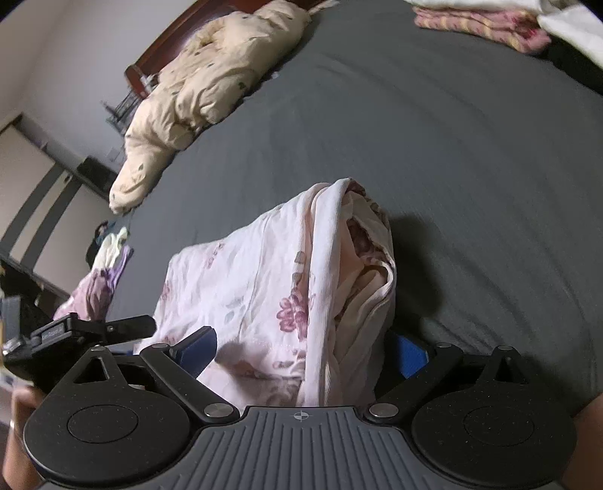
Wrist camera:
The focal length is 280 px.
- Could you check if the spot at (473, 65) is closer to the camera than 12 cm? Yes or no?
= No
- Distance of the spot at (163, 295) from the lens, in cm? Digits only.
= 28
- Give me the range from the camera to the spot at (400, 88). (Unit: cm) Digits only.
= 27
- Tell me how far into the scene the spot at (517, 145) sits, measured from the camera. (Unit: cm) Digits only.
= 15
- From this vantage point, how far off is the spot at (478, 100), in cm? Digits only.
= 19
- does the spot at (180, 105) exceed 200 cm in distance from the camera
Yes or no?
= No
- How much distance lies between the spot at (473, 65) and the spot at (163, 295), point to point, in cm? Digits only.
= 43
